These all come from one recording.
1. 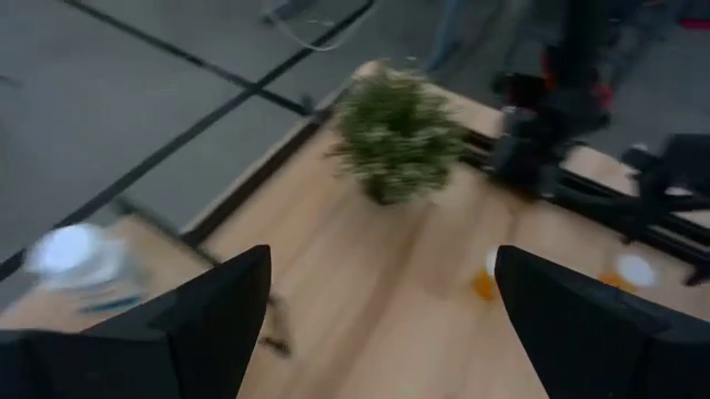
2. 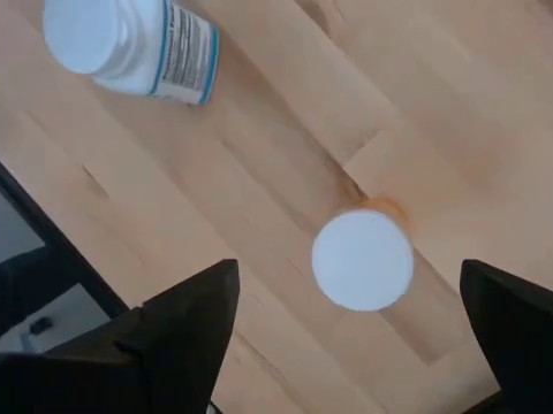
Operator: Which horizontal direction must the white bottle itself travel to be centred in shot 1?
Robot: Right
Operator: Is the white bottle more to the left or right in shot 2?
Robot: Left
